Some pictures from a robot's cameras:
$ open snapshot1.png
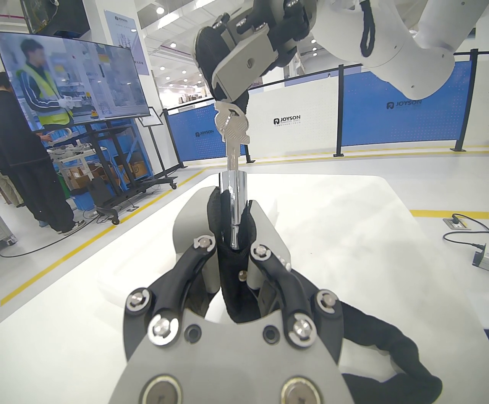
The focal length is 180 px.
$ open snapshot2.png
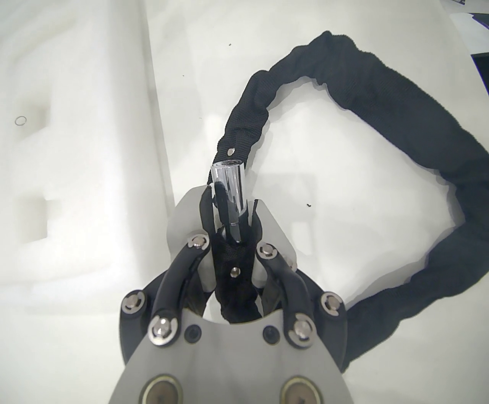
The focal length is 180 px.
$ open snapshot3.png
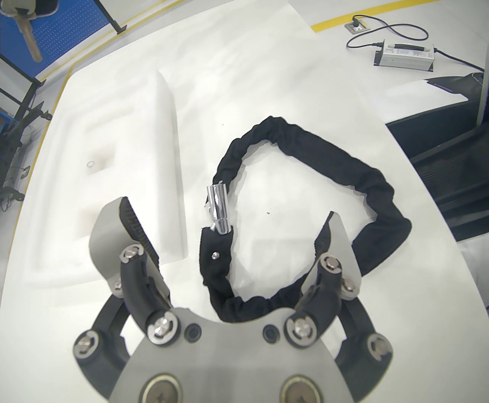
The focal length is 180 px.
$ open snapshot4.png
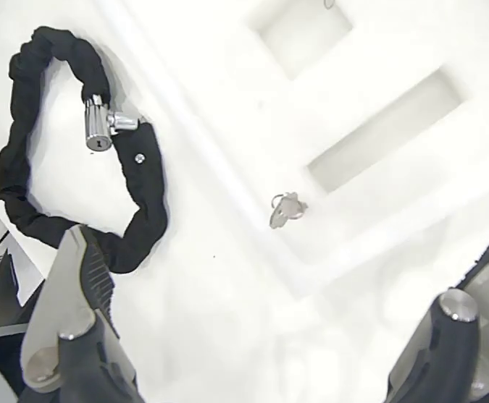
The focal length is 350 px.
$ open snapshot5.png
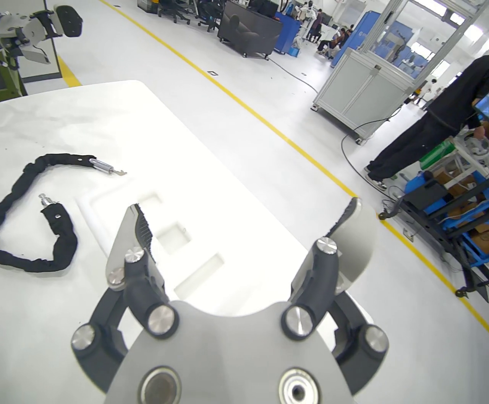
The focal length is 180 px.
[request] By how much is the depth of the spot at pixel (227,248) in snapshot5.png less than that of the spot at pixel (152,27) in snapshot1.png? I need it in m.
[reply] 3.36
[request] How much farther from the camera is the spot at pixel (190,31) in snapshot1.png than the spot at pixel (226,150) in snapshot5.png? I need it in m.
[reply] 2.45
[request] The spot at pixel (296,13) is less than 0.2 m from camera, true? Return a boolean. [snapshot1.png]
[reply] True
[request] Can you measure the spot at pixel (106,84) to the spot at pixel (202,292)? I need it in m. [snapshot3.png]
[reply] 0.51
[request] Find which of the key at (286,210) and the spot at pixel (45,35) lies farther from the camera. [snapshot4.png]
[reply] spot at pixel (45,35)
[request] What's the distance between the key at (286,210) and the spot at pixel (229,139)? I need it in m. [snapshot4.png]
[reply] 0.06
